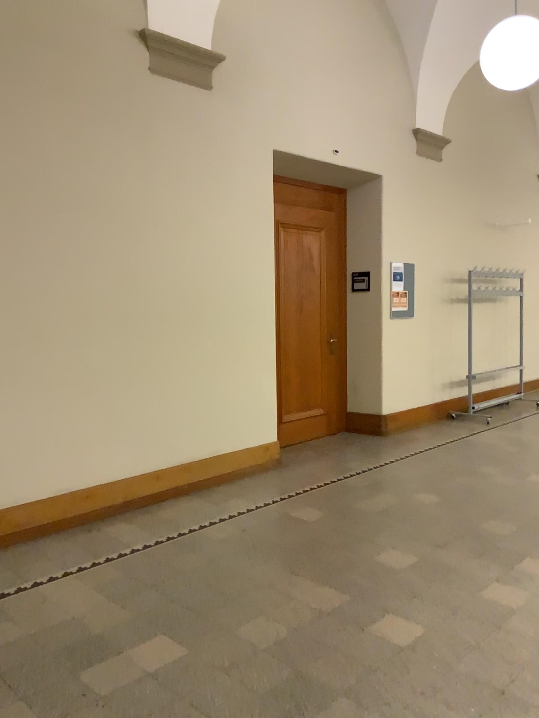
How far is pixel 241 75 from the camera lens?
4.76 meters

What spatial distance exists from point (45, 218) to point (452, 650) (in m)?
3.16

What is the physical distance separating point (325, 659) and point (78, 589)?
129 centimetres

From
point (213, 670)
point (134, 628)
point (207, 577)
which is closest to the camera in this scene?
point (213, 670)

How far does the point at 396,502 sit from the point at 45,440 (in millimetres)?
2343

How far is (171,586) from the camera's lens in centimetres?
291

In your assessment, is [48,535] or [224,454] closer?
[48,535]

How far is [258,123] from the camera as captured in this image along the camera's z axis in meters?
4.86

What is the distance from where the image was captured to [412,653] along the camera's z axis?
7.58ft

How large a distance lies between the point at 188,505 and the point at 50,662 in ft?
6.09

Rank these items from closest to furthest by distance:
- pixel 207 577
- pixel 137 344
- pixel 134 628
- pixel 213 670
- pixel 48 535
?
pixel 213 670
pixel 134 628
pixel 207 577
pixel 48 535
pixel 137 344

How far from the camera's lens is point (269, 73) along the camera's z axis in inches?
195

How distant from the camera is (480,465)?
491 cm

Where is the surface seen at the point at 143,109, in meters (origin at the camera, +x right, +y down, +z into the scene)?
(-0.87, -1.67, 4.12)

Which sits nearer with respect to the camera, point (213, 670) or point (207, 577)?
point (213, 670)

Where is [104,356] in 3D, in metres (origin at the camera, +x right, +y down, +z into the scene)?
(-1.10, 0.03, 3.98)

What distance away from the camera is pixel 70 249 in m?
3.77

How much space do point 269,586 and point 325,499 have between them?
1343 millimetres

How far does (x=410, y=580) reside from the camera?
9.57 ft

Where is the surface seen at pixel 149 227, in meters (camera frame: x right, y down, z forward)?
(-0.84, -0.87, 4.19)

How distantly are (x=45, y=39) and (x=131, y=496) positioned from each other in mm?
2967

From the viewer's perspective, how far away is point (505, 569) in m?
3.01
